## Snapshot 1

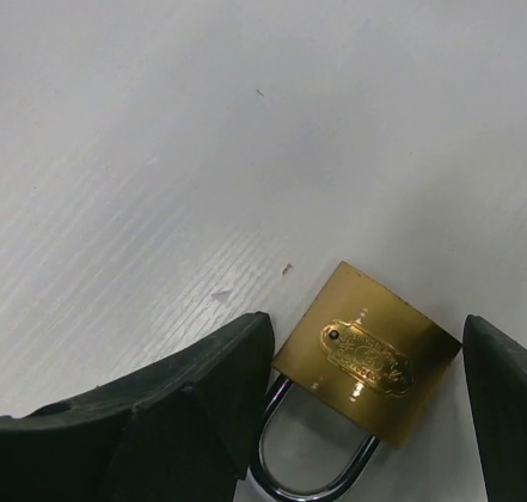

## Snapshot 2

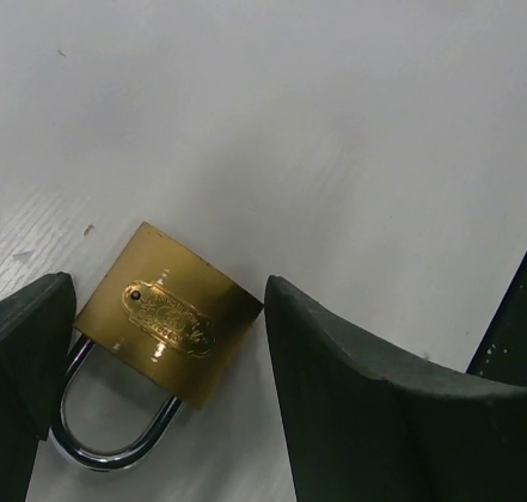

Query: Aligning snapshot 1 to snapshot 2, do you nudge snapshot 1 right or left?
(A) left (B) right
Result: A
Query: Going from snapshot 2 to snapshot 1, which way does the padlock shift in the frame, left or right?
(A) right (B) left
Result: A
